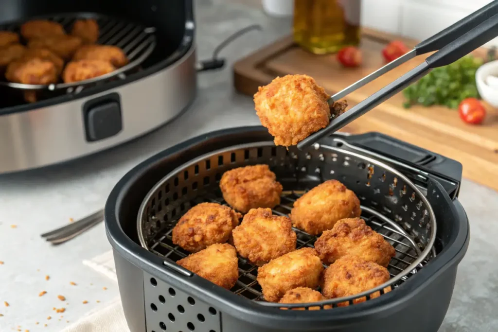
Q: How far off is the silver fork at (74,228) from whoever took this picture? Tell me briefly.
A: 0.753 m, roughly.
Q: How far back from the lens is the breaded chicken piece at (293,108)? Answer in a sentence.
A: That's 0.611 m.
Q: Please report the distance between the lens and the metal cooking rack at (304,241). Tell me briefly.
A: Maybe 0.661 m.
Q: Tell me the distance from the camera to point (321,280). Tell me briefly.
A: Close to 0.605 m.
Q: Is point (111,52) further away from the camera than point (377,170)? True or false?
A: true
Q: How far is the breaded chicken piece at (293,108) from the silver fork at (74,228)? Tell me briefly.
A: Just about 0.231 m.
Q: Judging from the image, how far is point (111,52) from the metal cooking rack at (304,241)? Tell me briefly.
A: Just about 0.288 m.
